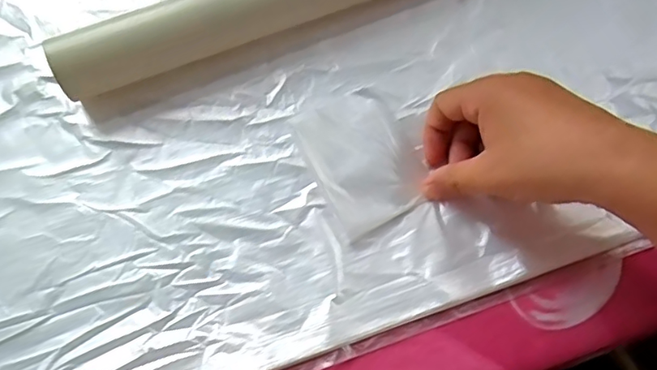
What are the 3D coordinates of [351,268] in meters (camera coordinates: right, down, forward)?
(0.014, 0.049, 0.306)

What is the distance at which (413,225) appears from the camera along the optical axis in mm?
317

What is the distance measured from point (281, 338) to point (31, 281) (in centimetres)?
14.9

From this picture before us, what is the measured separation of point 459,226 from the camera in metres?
0.32

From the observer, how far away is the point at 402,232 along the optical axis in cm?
31.5

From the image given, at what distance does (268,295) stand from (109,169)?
0.12m

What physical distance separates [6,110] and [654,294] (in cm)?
41.6

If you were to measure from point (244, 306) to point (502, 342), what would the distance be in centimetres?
15.2

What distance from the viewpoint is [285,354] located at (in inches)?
11.42

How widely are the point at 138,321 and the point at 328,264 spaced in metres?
0.11

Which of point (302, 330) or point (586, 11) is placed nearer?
point (302, 330)

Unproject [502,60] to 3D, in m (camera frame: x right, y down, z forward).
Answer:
(0.115, -0.082, 0.342)

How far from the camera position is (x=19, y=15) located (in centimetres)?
34.4

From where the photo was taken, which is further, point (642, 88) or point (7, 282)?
point (642, 88)

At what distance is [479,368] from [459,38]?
0.690ft

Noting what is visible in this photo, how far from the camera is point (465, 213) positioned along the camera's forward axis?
0.32m

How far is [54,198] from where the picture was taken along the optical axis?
0.31 metres

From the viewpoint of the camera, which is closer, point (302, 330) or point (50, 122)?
point (302, 330)

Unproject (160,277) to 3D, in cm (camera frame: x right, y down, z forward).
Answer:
(-9.9, 5.4, 30.4)

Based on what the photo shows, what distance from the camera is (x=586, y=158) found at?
24.0 centimetres

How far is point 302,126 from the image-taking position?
316mm
